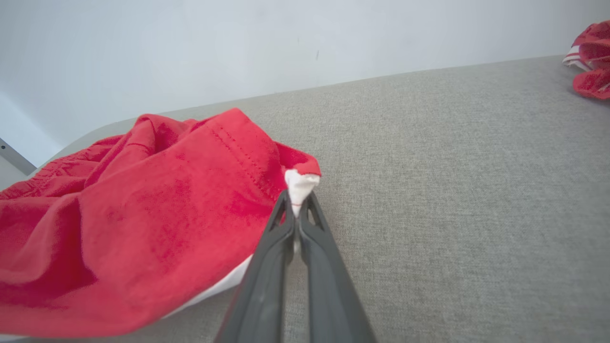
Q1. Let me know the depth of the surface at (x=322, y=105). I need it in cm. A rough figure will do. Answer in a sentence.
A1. In this image, the depth of the surface at (x=322, y=105) is roughly 28 centimeters.

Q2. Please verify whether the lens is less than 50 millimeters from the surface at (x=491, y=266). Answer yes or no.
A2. No.

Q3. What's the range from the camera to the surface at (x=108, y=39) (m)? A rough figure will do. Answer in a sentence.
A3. Looking through the camera, the surface at (x=108, y=39) is about 0.54 meters away.

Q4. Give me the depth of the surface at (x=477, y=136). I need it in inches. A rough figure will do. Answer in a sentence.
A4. The range from the camera to the surface at (x=477, y=136) is 7 inches.

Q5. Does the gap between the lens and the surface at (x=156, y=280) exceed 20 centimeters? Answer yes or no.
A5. No.

